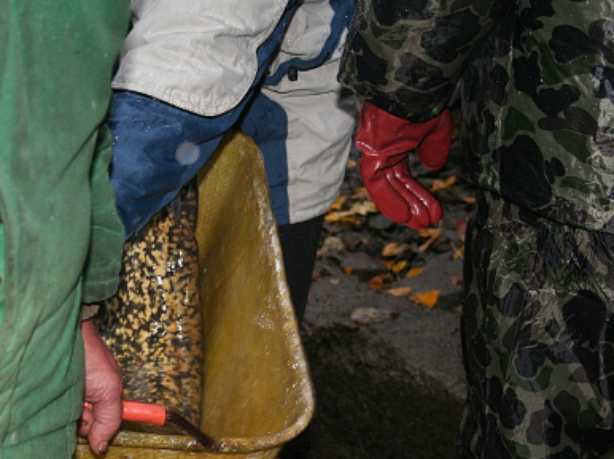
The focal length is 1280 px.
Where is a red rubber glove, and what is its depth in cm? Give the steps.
Position in the image: (393, 162)
Opposite edges: (392, 115), (414, 227)
Apparent span = √((414 − 392)² + (227 − 115)²) = 114 px
Real span ≈ 14.5 cm
Depth = focal length × real span / apparent span = 1280 × 14.5 / 114 = 162.8 cm
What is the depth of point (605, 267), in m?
1.360
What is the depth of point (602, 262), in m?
1.361
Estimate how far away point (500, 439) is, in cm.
147.9
